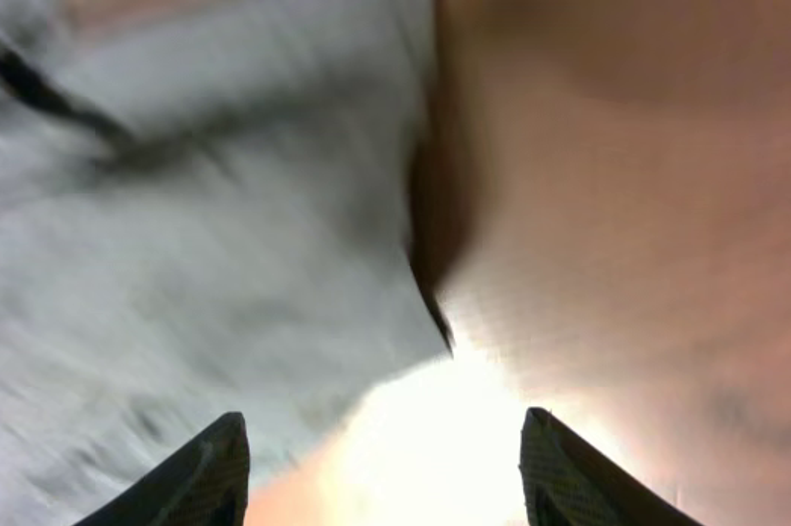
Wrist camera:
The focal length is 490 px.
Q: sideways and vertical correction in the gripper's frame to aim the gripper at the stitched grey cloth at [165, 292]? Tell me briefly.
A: Shift 108 mm left and 40 mm down.
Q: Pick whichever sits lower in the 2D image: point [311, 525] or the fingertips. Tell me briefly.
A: Point [311, 525] is lower in the 2D image.
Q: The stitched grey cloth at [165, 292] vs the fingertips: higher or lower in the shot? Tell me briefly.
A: The stitched grey cloth at [165, 292] is higher in the shot.
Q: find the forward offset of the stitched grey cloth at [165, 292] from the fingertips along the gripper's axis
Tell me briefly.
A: Looks like 144 mm.
